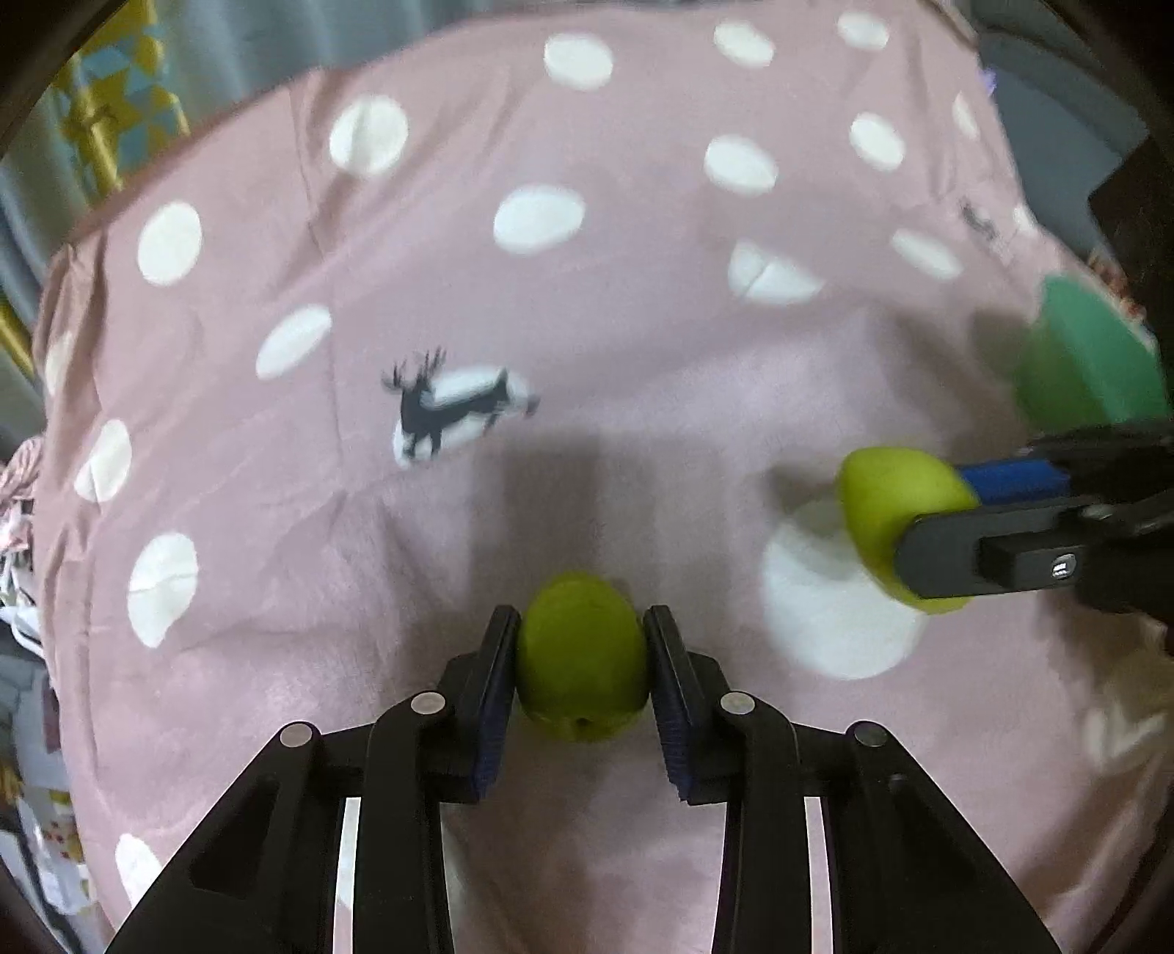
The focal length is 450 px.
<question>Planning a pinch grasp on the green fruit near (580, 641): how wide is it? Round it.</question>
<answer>Approximately 3 cm.</answer>
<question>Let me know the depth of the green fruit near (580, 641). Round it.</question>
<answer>Roughly 10 cm from the viewpoint.</answer>
